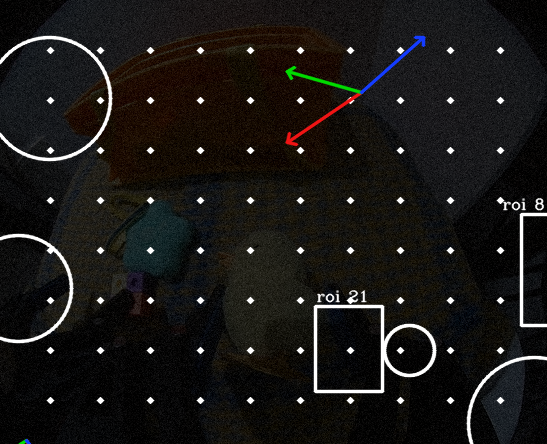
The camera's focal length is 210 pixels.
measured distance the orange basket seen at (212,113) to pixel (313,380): 237 millimeters.
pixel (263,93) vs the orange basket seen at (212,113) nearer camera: Pixel (263,93).
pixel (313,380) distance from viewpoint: 127 millimeters.
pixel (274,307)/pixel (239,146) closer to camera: Pixel (274,307).
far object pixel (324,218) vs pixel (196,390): Pixel (324,218).
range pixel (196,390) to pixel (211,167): 223 millimeters.
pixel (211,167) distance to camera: 223 millimeters.
